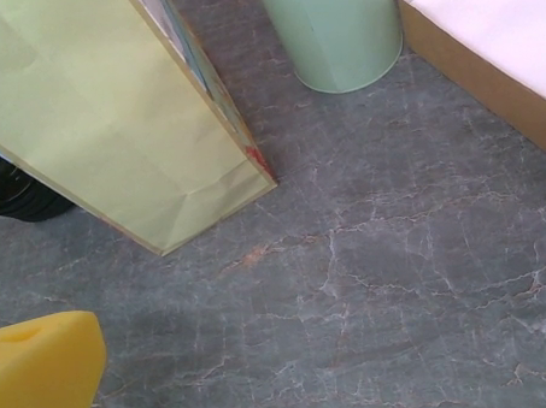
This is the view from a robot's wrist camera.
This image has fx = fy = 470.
- Between the paper bag located at <78, 75> and the image centre, which has the larger pixel x-coordinate, the object or the centre?
= the centre
- If this image were split down the middle into two tiles, which tile would hold the part of the paper bag located at <78, 75>, left or right?
= left
